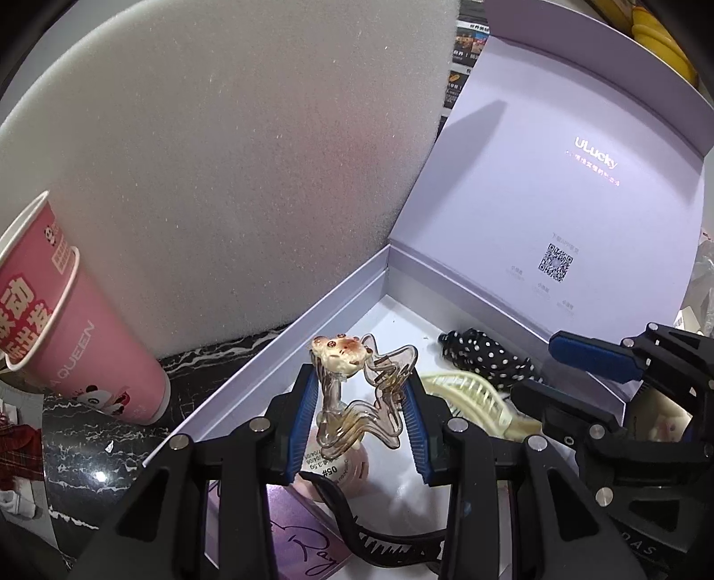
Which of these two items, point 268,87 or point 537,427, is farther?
point 537,427

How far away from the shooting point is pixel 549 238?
0.139 meters

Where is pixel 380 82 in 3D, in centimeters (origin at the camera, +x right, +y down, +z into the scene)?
(1.4, -12.0, 11.4)

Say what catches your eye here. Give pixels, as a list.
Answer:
- clear hair clip (357,393)

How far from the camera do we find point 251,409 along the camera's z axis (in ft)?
0.528

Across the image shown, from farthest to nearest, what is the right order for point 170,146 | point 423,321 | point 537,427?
point 423,321, point 537,427, point 170,146

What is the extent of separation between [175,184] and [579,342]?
0.225 m

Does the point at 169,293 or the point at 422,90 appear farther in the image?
the point at 169,293

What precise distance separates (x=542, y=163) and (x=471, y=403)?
0.163m

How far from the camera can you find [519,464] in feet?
0.197

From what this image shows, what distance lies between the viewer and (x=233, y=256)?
16.0 centimetres

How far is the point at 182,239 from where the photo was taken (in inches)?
5.37

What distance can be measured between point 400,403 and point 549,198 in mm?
155

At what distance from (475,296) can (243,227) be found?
0.153 metres

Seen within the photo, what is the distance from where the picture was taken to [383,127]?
13.8cm

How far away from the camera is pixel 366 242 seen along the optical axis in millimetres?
198

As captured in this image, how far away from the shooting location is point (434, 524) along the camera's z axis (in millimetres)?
127

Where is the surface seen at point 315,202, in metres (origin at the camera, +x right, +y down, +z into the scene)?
(-0.024, -0.061, 0.158)
